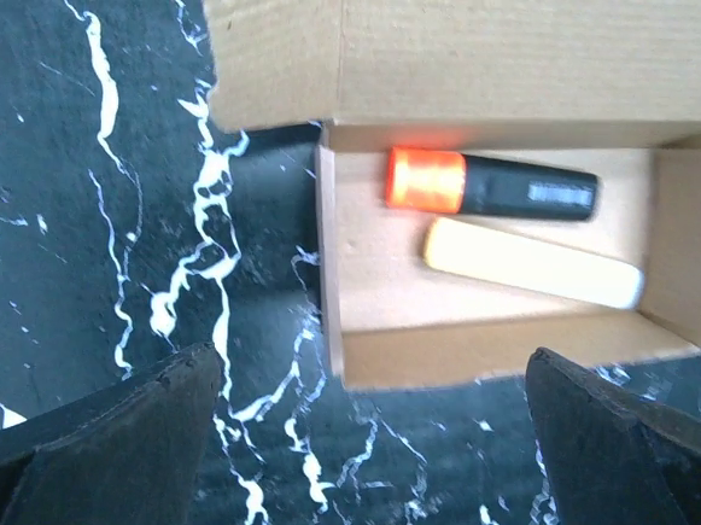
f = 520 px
<question>Suppose the picture is rotated 360 degrees. Which side of the gripper would the yellow marker at pixel (x=535, y=263) then be on, right or left? Return JSON.</question>
<answer>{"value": "right"}</answer>
<question>Assuming grippers parked at each side edge of the image and the closer one picks things up, will the left gripper pick up the yellow marker at pixel (x=535, y=263)? Return JSON.</question>
<answer>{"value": "no"}</answer>
